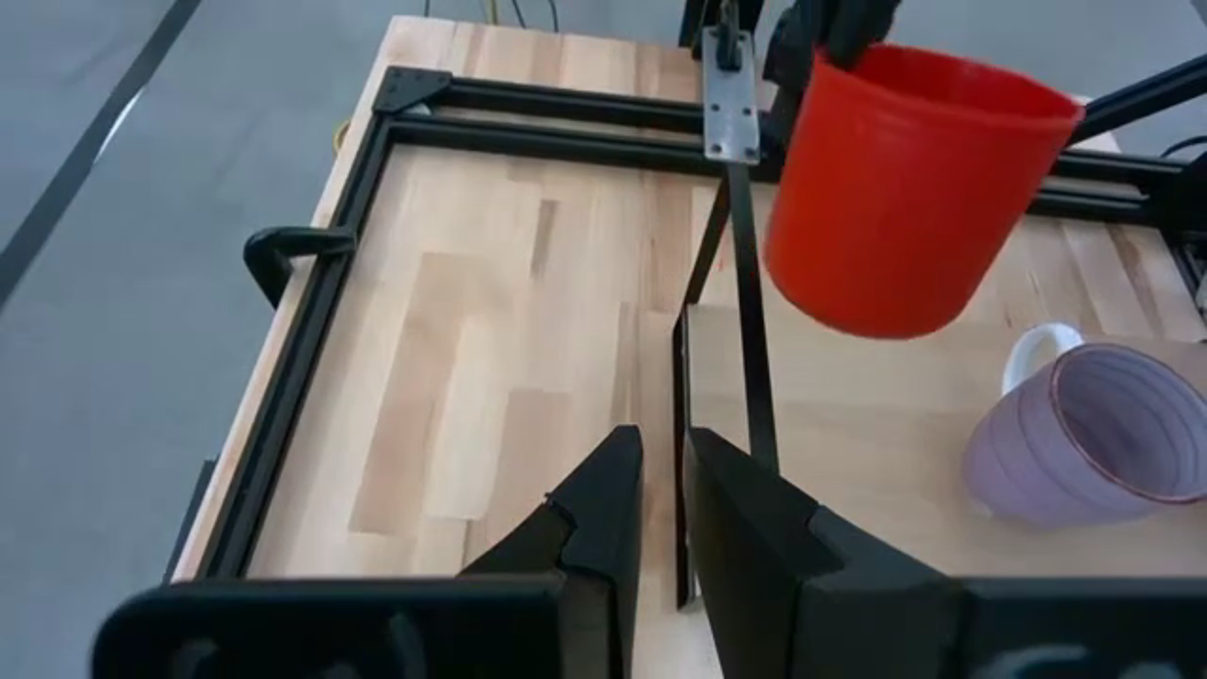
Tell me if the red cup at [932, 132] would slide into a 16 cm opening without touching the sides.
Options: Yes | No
Yes
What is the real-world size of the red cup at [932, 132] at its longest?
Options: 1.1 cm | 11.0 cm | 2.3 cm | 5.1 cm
11.0 cm
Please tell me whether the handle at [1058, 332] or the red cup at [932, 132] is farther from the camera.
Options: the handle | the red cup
the handle
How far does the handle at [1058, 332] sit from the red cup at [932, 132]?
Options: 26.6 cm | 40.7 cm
26.6 cm
